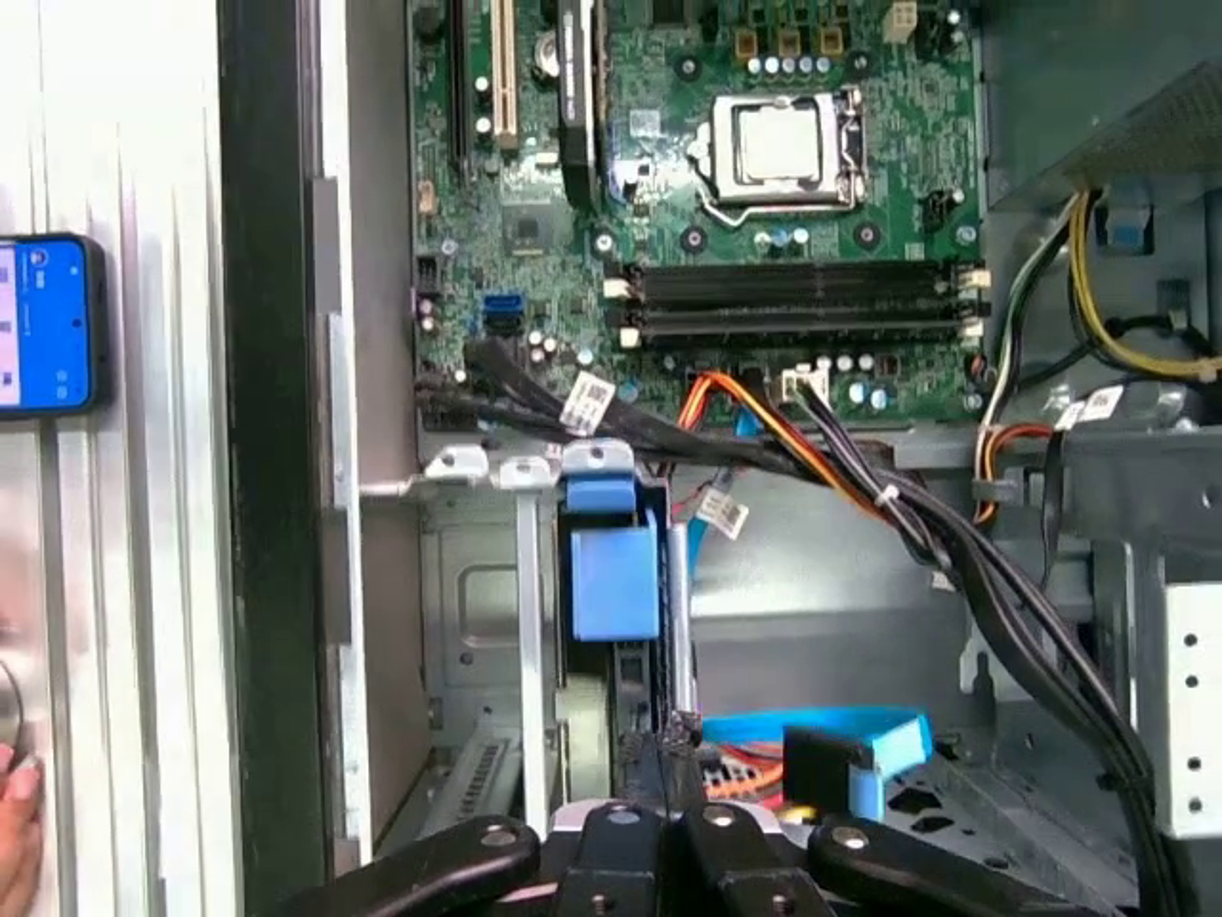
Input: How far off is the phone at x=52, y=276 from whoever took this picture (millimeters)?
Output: 325 mm
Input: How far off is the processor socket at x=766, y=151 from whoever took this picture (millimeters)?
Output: 320 mm
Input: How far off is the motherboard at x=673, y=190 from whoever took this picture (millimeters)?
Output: 324 mm
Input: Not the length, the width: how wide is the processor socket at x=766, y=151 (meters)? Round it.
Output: 0.05 m
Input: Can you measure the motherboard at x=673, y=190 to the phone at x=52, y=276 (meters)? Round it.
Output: 0.27 m
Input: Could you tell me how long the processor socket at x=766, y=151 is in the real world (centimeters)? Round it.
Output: 8 cm
